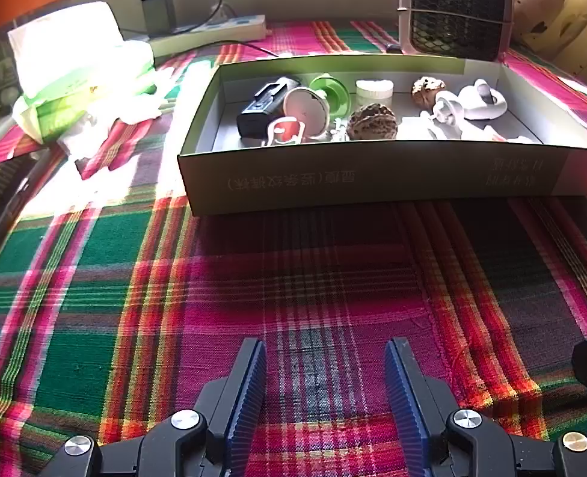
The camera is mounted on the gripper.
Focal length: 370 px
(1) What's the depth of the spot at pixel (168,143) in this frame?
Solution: About 9.7 inches from the camera.
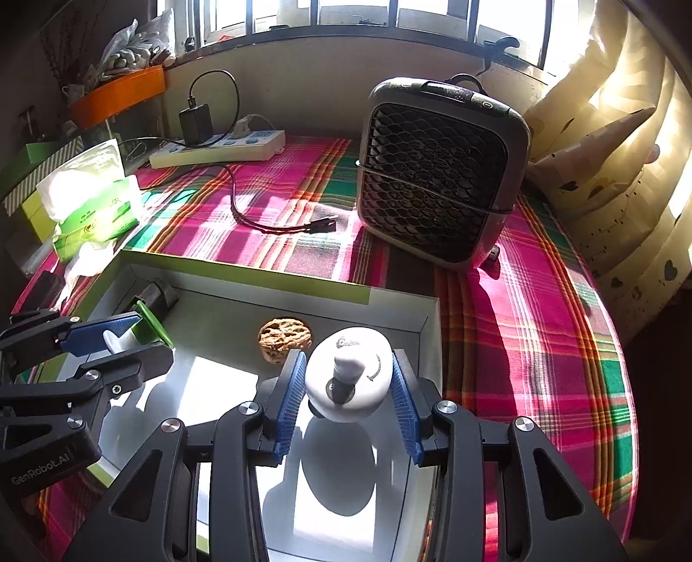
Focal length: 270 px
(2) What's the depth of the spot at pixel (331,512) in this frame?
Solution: About 3.7 inches from the camera.
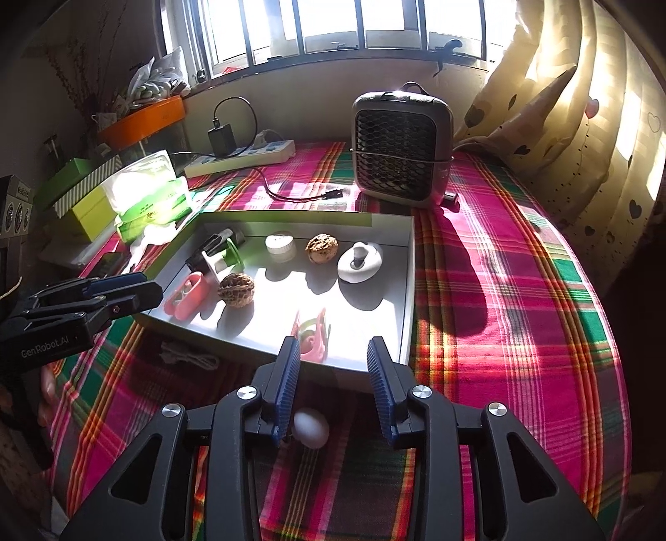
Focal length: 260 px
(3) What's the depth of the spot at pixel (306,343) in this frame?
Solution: About 6.3 inches from the camera.
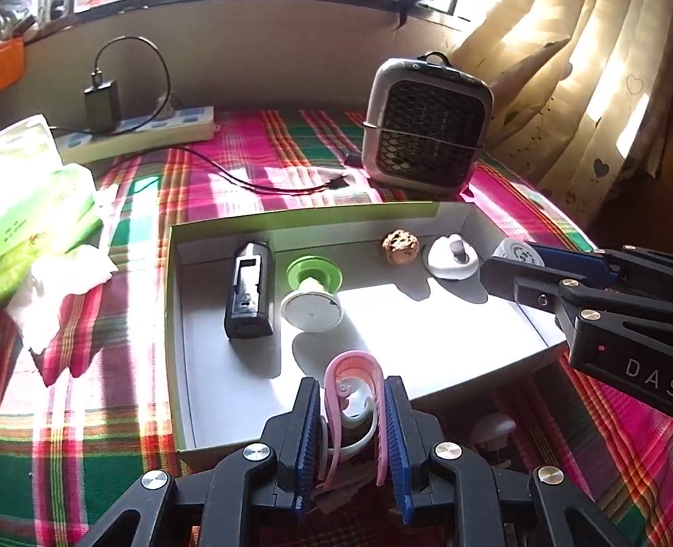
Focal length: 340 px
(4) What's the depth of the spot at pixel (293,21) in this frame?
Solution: About 17.6 inches from the camera.
